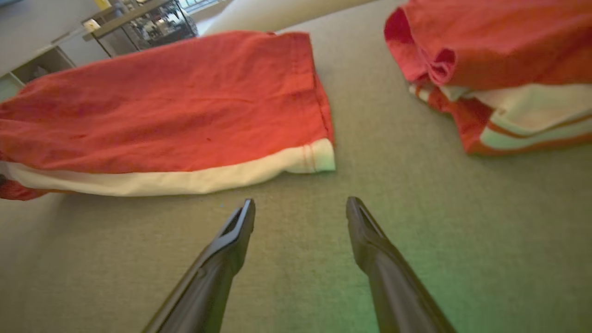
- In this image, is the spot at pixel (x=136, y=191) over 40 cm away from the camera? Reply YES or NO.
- NO
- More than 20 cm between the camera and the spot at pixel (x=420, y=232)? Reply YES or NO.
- NO
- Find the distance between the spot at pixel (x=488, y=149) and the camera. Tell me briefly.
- Along the camera's viewing axis, the spot at pixel (x=488, y=149) is 11.7 cm out.
